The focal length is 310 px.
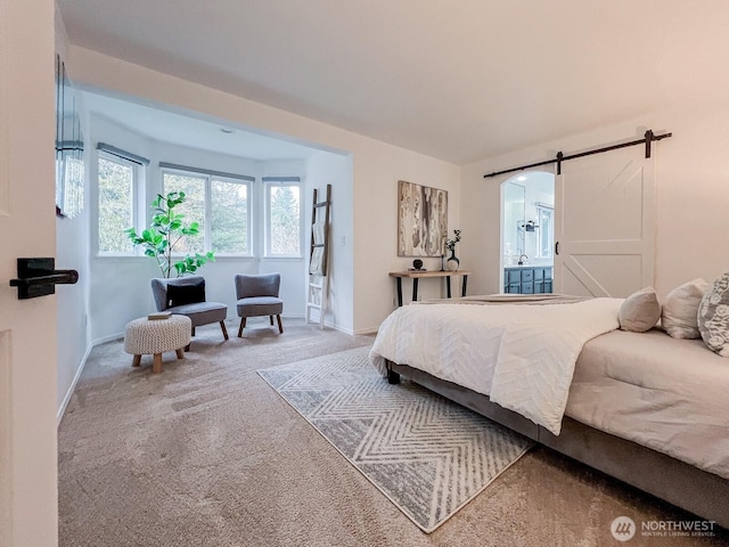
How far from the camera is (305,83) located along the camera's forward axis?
2.70 m

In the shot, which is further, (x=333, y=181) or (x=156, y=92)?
(x=333, y=181)

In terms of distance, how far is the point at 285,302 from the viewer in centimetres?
511

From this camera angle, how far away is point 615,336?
1439mm

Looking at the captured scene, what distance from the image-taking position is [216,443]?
5.35ft

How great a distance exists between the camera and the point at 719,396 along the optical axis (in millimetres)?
1008

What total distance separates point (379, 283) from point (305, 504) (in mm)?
3076

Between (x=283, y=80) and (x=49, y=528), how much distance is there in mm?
2984

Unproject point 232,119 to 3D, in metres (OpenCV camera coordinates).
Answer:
(-1.25, -1.47, 2.93)

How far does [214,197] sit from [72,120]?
2925 millimetres

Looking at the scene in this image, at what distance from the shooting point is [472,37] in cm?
212

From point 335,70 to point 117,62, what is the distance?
1.70 metres

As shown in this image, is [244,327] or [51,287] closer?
[51,287]

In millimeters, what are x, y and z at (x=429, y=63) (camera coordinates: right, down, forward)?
(511, -1638, 2402)

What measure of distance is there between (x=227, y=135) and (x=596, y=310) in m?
4.35

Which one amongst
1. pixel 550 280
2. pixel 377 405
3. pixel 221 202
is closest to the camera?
pixel 377 405

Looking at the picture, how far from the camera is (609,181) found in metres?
3.53

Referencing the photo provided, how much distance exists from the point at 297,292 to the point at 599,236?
4234 millimetres

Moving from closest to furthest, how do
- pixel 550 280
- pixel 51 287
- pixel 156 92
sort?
pixel 51 287, pixel 156 92, pixel 550 280

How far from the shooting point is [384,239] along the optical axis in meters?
4.20

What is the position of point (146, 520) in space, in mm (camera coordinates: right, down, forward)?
(-820, 928, 1159)

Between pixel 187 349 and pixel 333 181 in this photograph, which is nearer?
pixel 187 349

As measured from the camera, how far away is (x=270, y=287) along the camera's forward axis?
14.0 feet
